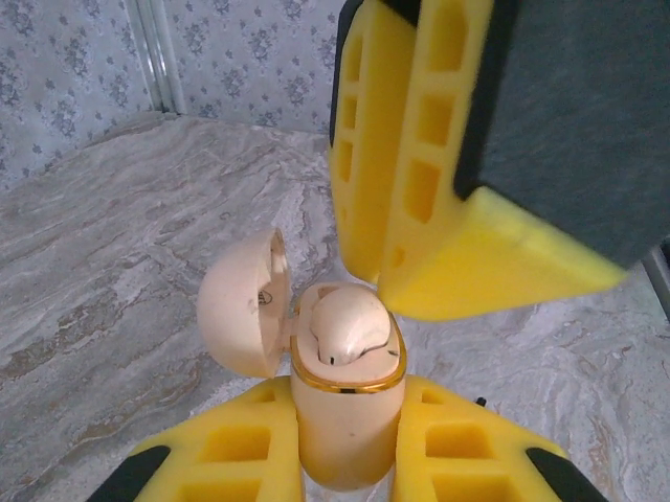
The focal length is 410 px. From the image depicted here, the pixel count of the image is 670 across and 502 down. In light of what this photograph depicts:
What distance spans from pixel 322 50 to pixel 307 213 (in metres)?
0.313

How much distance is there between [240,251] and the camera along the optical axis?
0.079 metres

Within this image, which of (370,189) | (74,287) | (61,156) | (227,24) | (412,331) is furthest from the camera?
(227,24)

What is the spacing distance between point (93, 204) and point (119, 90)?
0.284 metres

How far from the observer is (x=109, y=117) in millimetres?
641

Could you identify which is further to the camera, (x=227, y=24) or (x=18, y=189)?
(x=227, y=24)

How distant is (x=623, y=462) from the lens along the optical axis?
0.857ft

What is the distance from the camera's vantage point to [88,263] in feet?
1.282

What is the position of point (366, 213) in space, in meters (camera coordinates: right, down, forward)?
(0.006, -0.009, 0.097)

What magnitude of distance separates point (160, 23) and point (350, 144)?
717 mm

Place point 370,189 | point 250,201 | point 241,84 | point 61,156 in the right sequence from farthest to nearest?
1. point 241,84
2. point 61,156
3. point 250,201
4. point 370,189

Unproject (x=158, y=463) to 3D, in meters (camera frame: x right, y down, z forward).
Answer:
(-0.026, 0.030, 0.058)

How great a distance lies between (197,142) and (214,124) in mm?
62

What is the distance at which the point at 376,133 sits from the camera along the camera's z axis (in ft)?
0.293

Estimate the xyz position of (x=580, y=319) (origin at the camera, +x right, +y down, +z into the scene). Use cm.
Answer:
(20.9, 5.9, 35.4)

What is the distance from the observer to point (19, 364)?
0.304 metres

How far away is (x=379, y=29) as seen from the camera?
8.0cm

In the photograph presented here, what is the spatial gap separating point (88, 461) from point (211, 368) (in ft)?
0.302

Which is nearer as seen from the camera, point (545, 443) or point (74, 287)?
point (545, 443)

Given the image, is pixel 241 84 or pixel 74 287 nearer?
pixel 74 287

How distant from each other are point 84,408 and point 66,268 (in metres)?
0.163

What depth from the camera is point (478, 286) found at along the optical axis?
0.210 feet

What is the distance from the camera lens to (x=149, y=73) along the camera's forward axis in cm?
69.7
